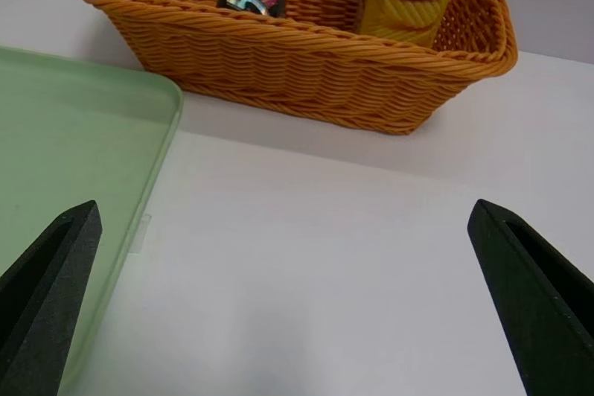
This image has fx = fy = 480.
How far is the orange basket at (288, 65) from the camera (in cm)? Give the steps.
Actual size: about 26.2 cm
Edges: (132, 49), (516, 49)
Apparent size = 516 - 132 = 384 px
Depth = focal length * actual size / apparent size = 480 * 26.2 / 384 = 32.8 cm
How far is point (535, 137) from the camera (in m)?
0.397
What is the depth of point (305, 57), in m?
0.316
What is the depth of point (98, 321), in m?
0.261
